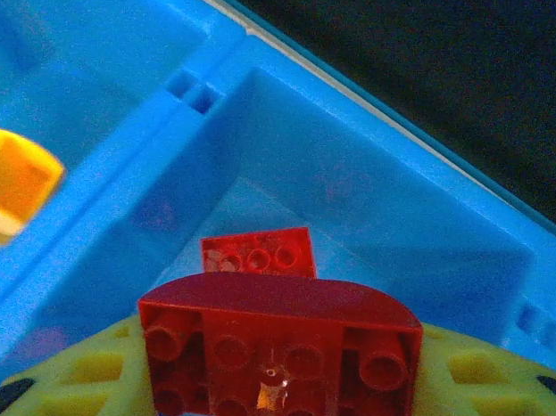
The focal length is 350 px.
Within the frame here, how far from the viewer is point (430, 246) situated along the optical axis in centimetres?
16.6

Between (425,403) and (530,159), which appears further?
(530,159)

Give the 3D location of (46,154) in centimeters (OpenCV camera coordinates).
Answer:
(-9.9, -2.3, 14.8)

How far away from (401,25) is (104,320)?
25.2cm

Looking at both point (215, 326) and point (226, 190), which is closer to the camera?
point (215, 326)

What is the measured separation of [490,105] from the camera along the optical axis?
0.24 metres

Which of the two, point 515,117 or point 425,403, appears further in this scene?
point 515,117

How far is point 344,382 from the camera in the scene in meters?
0.08

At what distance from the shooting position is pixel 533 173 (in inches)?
10.46

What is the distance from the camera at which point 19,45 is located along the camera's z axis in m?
0.21

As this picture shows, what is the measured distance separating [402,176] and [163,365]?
0.11 meters

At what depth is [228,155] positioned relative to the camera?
17.4cm

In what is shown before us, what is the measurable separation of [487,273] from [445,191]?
43 mm

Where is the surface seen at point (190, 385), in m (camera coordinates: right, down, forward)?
(-0.015, 0.031, 0.060)

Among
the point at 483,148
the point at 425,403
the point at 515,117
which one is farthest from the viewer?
the point at 483,148

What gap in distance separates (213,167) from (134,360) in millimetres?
108

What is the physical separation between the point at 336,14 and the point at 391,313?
0.25 m

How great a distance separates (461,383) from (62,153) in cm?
24.2

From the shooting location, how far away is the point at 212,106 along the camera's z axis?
0.13 m

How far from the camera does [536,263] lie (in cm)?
13.1

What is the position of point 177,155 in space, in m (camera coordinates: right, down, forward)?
(-0.035, -0.018, 0.120)

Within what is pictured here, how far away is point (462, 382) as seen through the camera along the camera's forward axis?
0.211 ft

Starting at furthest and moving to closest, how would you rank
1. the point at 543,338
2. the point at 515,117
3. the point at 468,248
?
the point at 515,117, the point at 468,248, the point at 543,338
